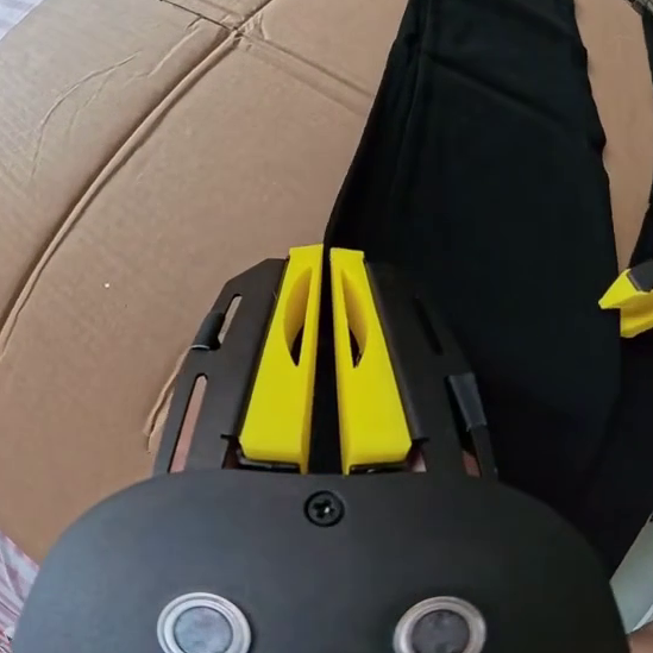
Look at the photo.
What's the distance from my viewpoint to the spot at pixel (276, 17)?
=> 0.234 m
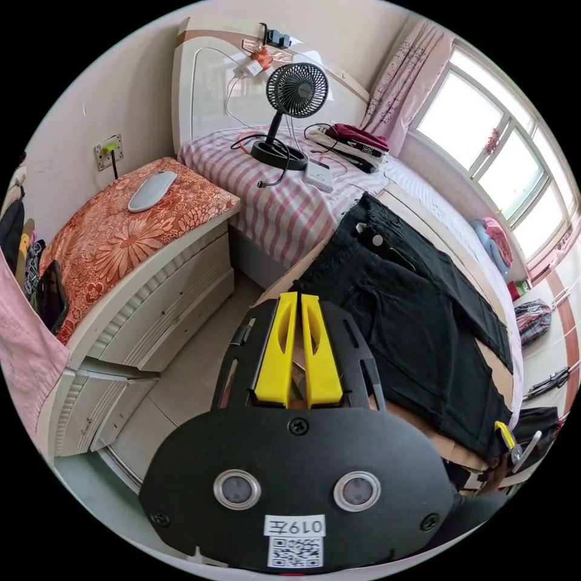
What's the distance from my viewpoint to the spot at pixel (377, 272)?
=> 0.334 m
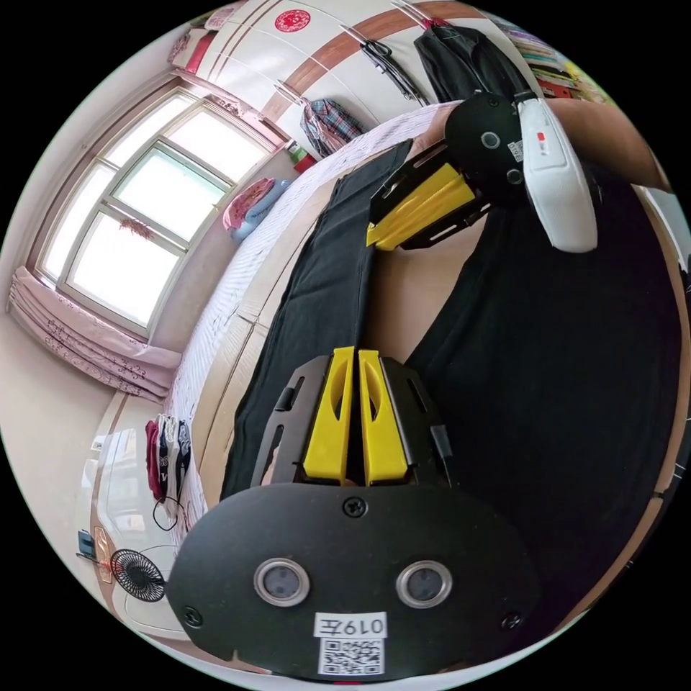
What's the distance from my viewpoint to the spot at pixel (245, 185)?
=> 1.927 m
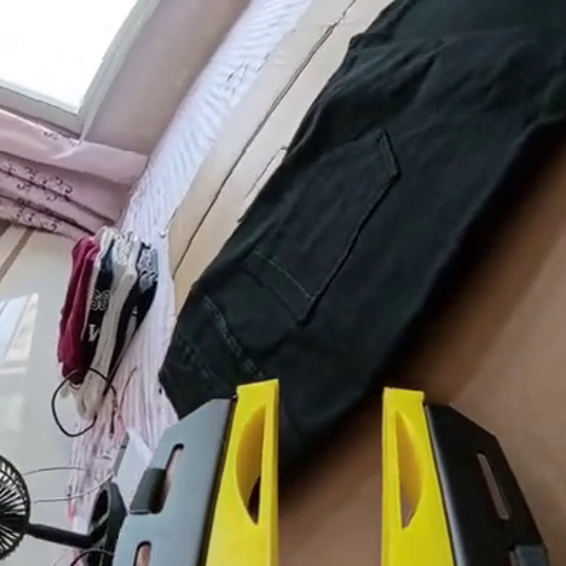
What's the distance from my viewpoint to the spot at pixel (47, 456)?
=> 1.111 m
